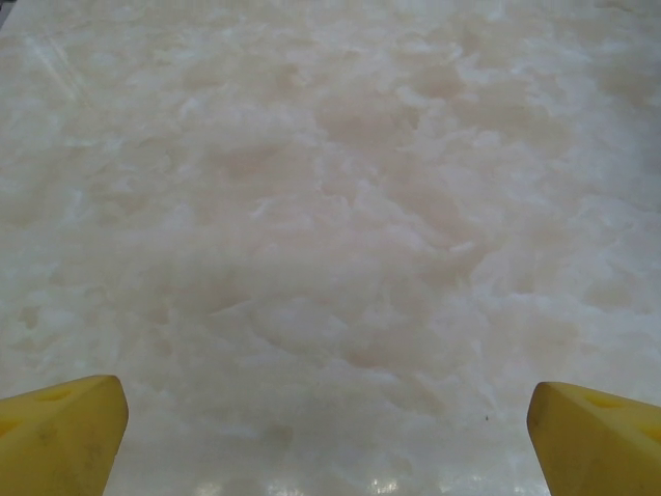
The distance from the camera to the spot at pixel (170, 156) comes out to 266 millimeters.
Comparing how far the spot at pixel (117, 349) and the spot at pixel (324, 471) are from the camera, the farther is the spot at pixel (117, 349).
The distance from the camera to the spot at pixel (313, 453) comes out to 180 millimeters.
